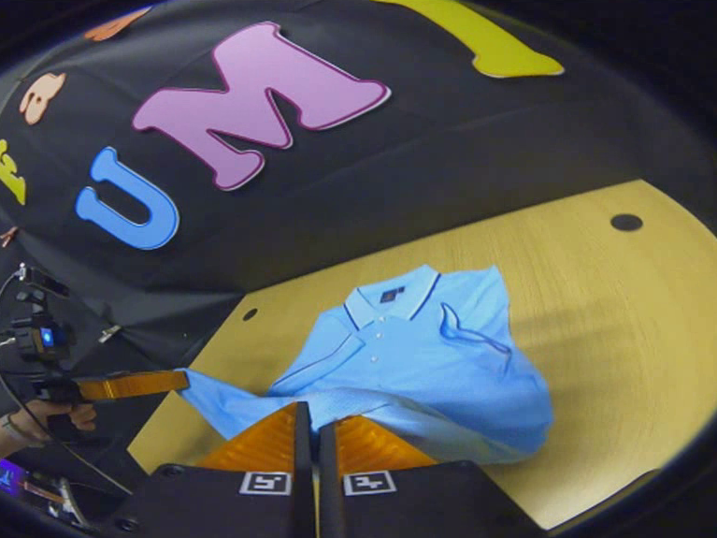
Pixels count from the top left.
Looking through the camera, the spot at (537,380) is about 20.8 centimeters away.
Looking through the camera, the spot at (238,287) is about 69.4 centimeters away.
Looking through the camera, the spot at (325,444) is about 9.0 centimeters away.
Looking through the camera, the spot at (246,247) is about 59.2 centimeters away.
